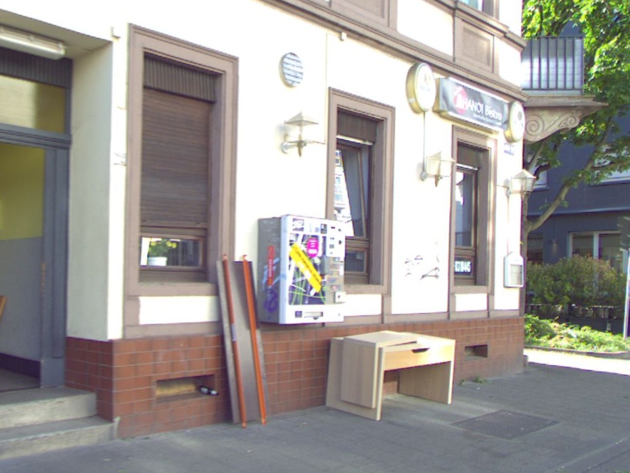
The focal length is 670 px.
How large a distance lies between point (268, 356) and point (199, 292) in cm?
102

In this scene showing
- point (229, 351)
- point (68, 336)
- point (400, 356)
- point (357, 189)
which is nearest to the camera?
point (68, 336)

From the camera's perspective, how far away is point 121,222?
18.2ft

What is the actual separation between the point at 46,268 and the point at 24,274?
1.08 metres

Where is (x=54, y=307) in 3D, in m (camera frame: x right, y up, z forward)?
(-2.31, -0.60, 5.67)

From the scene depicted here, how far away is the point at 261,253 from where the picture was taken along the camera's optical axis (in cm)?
683

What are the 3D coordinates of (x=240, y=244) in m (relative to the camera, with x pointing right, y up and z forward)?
(-0.74, -0.08, 6.65)

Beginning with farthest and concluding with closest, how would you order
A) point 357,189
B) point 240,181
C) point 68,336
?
point 357,189 → point 240,181 → point 68,336

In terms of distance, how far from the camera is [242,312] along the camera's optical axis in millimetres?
6422

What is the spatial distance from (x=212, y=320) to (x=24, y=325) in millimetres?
2030

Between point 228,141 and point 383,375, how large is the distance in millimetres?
3460

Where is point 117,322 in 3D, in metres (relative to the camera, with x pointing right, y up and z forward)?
(-1.66, -0.70, 5.46)

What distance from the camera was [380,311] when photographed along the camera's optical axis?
8.37 m

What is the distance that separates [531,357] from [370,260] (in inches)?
234

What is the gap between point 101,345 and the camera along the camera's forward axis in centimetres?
542

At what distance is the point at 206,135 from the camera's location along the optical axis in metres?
6.48

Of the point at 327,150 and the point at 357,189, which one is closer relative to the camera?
the point at 327,150

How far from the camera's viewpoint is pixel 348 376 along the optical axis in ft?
23.7

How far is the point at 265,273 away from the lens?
677 cm

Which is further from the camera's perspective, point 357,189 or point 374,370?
point 357,189

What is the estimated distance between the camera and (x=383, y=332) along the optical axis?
7.45 meters

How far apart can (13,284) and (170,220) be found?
6.70 ft

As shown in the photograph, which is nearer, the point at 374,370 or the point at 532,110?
the point at 374,370
